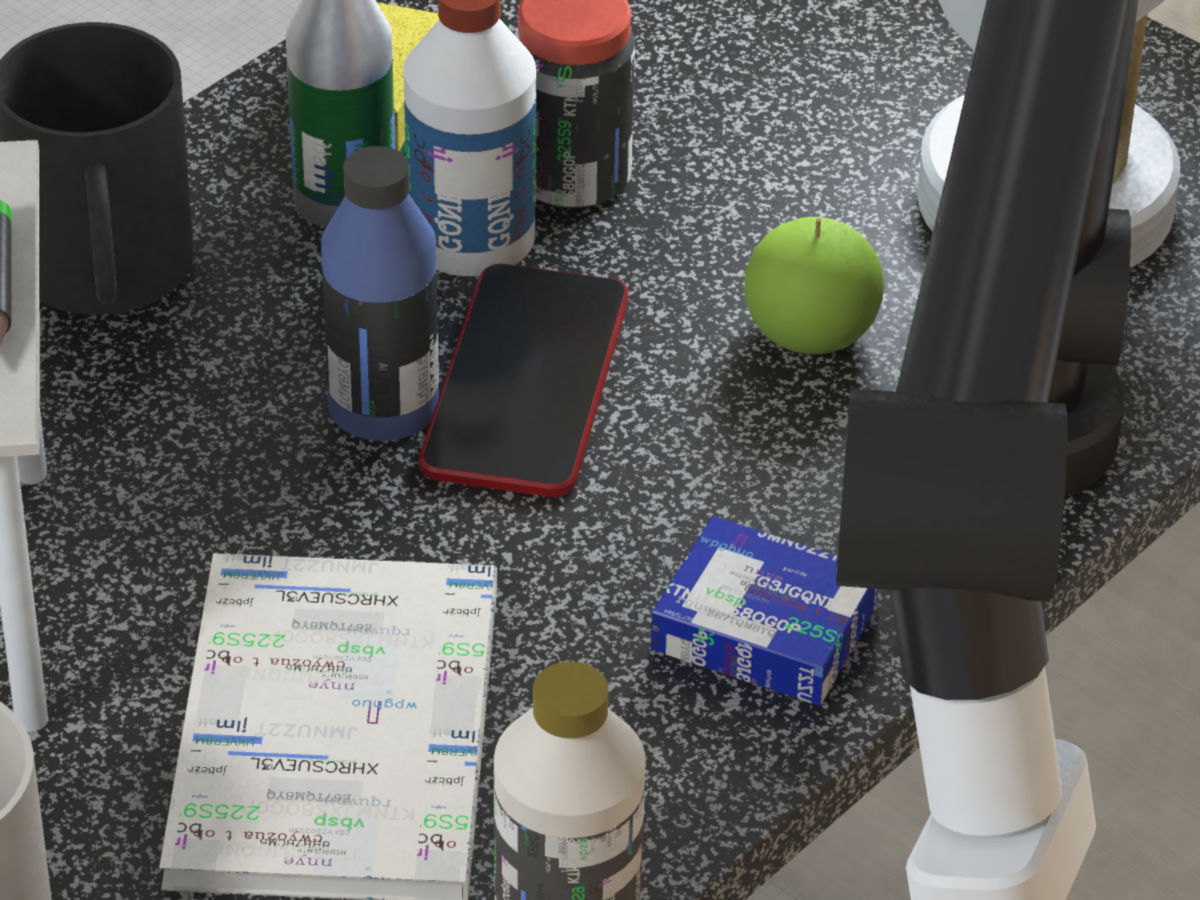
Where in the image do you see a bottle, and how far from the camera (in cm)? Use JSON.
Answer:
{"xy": [472, 137], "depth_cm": 186.3}

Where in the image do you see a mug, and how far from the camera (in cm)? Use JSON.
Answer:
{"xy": [104, 177], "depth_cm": 182.5}

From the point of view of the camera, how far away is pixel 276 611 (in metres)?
1.727

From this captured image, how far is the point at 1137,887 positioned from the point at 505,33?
893mm

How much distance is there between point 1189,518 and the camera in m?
2.278

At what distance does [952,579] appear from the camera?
1369mm

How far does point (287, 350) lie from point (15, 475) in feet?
1.007

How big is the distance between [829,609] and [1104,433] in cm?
17.3

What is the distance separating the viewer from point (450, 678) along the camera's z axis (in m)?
1.698

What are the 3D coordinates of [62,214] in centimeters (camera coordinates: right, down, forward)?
(-25.9, -11.3, 185.5)

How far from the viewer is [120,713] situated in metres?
1.699

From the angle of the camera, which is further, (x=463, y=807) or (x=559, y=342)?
(x=559, y=342)

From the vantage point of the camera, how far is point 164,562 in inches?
69.67

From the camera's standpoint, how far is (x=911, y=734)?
1716 mm

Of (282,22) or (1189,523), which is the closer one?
(1189,523)

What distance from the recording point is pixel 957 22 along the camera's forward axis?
1.865m

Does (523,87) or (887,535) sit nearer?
(887,535)

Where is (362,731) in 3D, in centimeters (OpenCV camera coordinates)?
(-10.3, 12.2, 167.4)

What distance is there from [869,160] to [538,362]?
241 mm
